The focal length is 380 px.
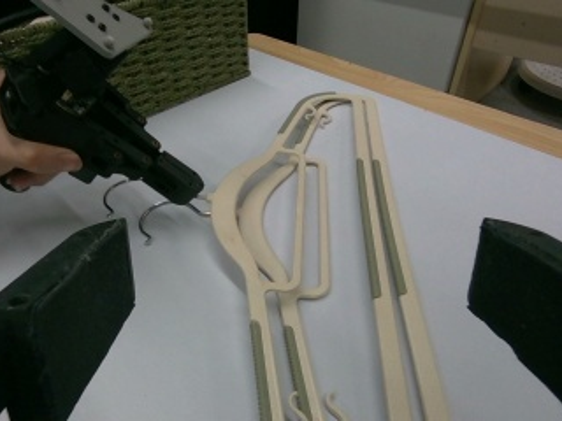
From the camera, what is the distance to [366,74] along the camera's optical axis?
0.55 m

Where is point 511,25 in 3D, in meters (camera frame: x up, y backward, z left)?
(0.588, -1.231, -0.732)

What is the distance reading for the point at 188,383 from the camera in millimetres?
212

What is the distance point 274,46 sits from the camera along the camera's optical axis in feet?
2.02

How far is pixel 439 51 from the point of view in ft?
4.55

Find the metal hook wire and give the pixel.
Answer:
(197,211)

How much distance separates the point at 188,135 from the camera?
0.40m

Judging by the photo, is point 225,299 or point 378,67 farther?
point 378,67

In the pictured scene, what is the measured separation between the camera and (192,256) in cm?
28.0

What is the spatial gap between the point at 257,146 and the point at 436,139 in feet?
0.59

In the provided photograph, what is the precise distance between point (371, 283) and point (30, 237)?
267 millimetres

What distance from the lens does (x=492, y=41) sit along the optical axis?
4.232 feet

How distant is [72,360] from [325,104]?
41.3 centimetres

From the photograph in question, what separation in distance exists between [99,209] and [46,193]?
62mm

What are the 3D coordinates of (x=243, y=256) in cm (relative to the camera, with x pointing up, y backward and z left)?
(-3.3, -27.0, 2.7)

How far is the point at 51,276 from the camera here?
0.07 metres

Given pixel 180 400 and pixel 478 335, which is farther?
pixel 478 335

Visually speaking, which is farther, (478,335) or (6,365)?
(478,335)
